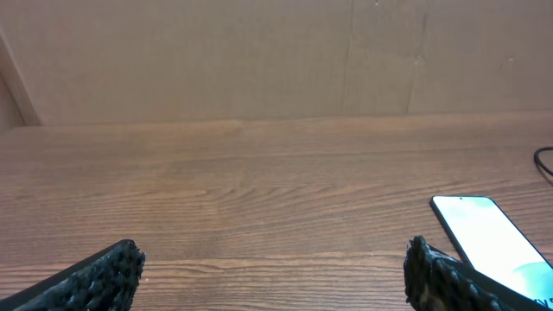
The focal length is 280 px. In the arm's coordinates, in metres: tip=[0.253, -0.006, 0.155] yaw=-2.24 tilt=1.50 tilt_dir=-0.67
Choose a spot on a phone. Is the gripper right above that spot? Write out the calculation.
Phone: at (494, 247)
Spot straight below the gripper: below the image
Offset right in the image ≈ 0.227 m
Offset up in the image ≈ 0.140 m
Image right, in the arm's axes = (cos(yaw), sin(yaw)) = (cos(-2.24), sin(-2.24)) = (-0.620, -0.784)
Image up, in the arm's axes = (-sin(yaw), cos(yaw)) = (0.784, -0.620)
Move = offset right × image right + offset up × image up = 0.227 × (-0.620, -0.784) + 0.140 × (0.784, -0.620) = (-0.031, -0.265) m
Target = tip + move = (0.253, -0.006) + (-0.031, -0.265) = (0.222, -0.271) m
Distance to move = √((-0.031)² + (-0.265)²) = 0.267 m
Lined up (within 0.02 m)? 0.267 ≥ 0.02, so no
